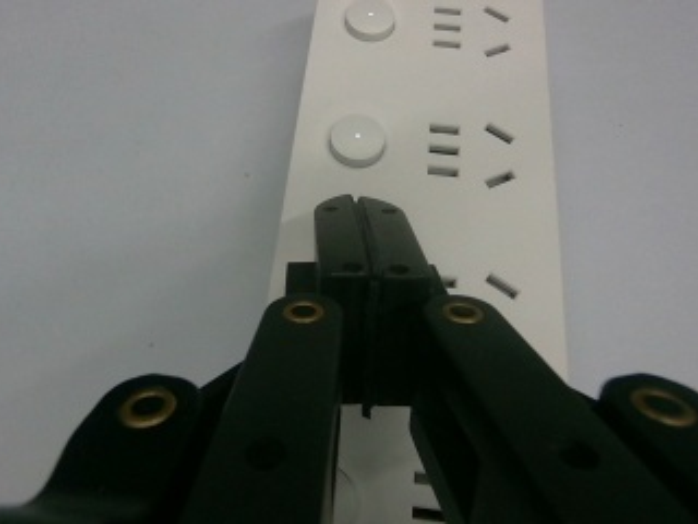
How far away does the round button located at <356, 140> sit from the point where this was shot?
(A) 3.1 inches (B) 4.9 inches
B
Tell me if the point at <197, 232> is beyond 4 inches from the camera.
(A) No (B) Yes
B
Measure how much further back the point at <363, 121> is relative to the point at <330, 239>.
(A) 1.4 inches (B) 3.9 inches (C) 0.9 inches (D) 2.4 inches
A
